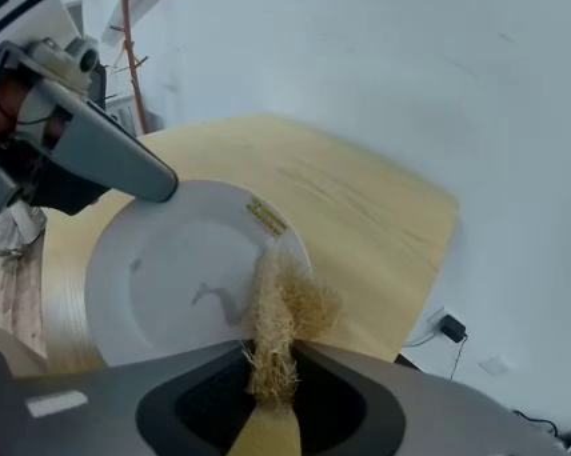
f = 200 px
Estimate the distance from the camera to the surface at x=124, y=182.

0.100 metres.

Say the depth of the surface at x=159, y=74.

1.061 metres.

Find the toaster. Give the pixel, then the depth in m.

Can't see any toaster.

